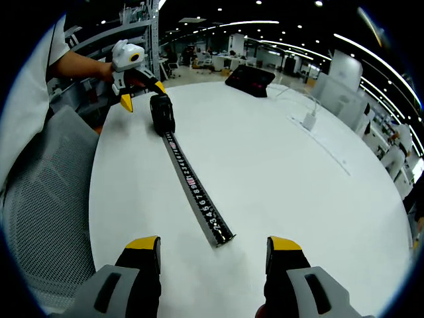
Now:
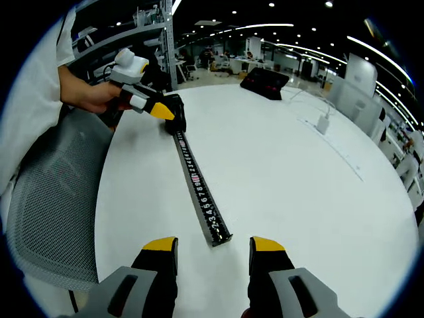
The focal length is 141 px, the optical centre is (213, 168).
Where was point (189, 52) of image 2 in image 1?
[172, 49]
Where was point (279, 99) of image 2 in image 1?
[265, 96]
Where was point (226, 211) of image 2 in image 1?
[225, 211]
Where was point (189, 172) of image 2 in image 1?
[183, 175]
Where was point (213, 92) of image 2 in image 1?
[199, 90]
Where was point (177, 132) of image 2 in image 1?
[166, 133]
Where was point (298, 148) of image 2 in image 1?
[287, 145]
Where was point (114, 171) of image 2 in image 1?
[104, 176]
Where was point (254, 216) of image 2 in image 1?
[252, 214]
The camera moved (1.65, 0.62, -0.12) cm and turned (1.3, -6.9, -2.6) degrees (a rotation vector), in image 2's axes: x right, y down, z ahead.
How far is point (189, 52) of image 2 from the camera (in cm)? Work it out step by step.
Same point in image 1: (172, 49)
Lens distortion: too large to triangulate
Depth by eye ≈ 401.3 cm
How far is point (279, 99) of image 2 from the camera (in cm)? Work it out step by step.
Same point in image 1: (265, 96)
Lens distortion: too large to triangulate
Depth by eye ≈ 46.6 cm
